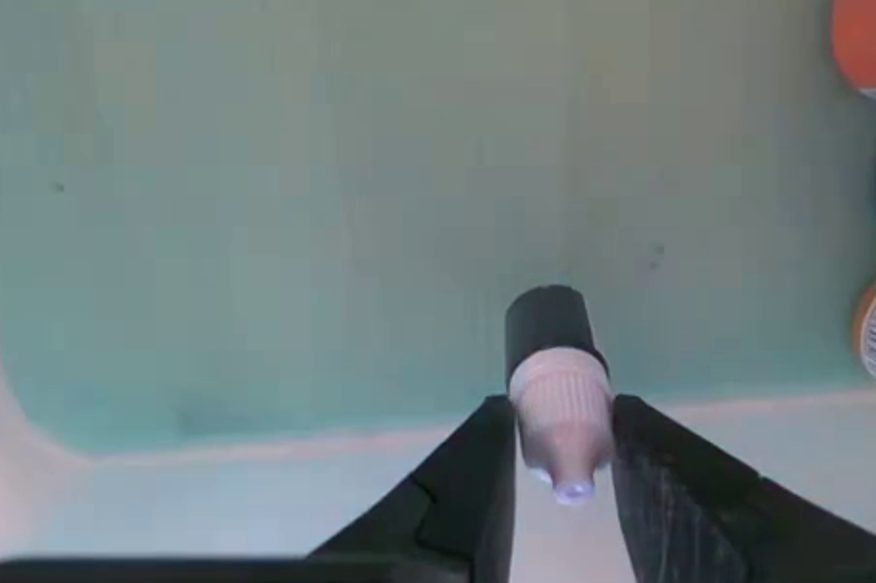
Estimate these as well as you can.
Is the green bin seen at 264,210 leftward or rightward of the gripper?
Hmm, left.
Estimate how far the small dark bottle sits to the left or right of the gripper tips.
Estimate: 0.1 cm left.
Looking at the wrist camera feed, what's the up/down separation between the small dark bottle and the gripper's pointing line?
Nudge it 1.2 cm up.
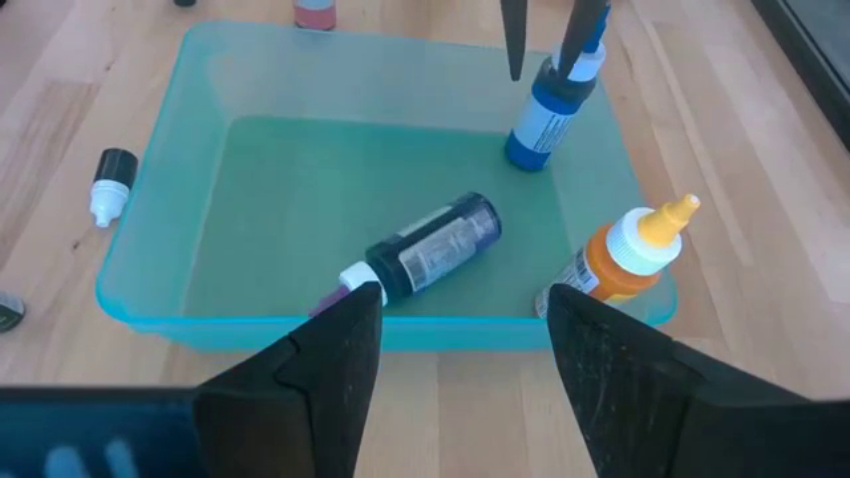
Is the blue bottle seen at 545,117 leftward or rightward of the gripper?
Hmm, right.
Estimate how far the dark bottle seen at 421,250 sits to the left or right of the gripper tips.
Estimate: 1.2 cm left.
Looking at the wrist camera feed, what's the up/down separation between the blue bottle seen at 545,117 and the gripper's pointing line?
Nudge it 3.1 cm up.
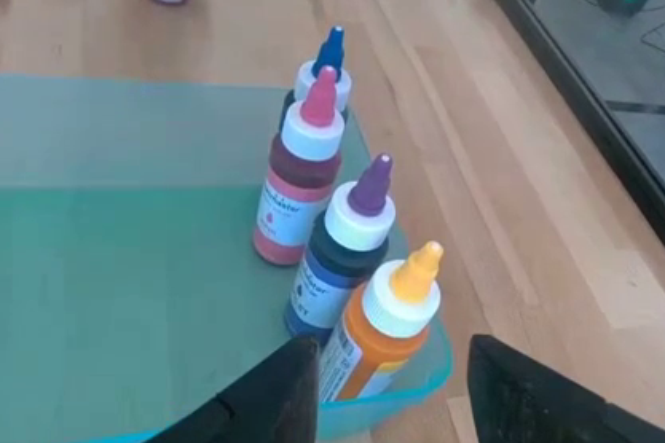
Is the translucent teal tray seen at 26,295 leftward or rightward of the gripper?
Hmm, left.
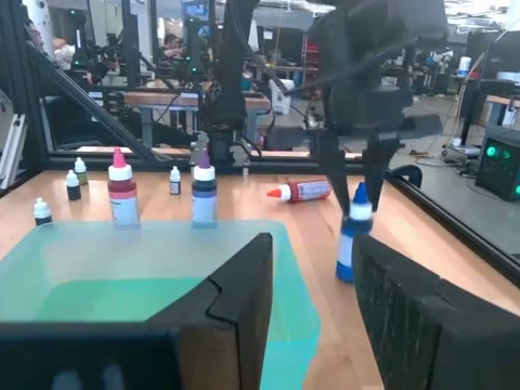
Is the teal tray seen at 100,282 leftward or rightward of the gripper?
Hmm, left.
